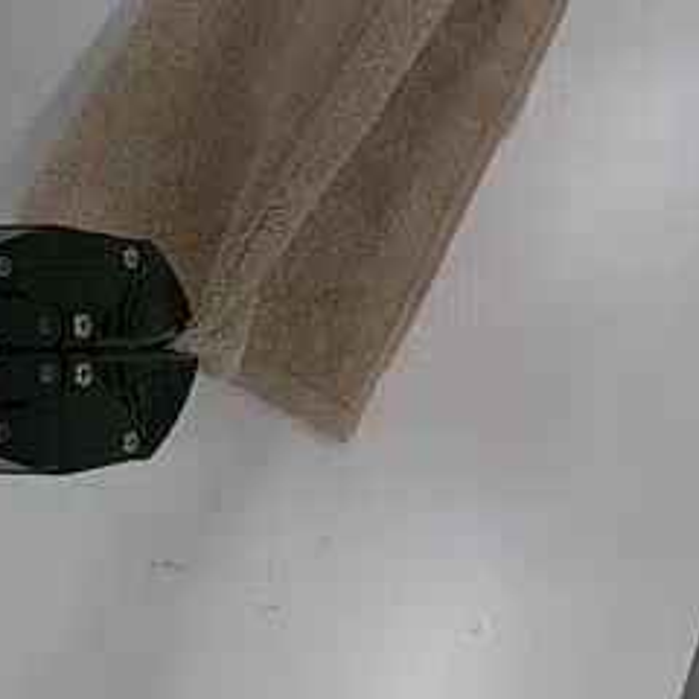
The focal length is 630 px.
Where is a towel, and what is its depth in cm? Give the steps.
Pixel: (377, 263)
Endpoints: (115, 47), (457, 223)
Span in the image = sqrt((457 - 115)^2 + (223 - 47)^2) = 385 px
Actual span: about 17.1 cm
Depth = focal length * actual span / span in the image = 630 * 17.1 / 385 = 28.0 cm
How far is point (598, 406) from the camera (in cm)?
36.4
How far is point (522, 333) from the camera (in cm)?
34.4
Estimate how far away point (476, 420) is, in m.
0.33
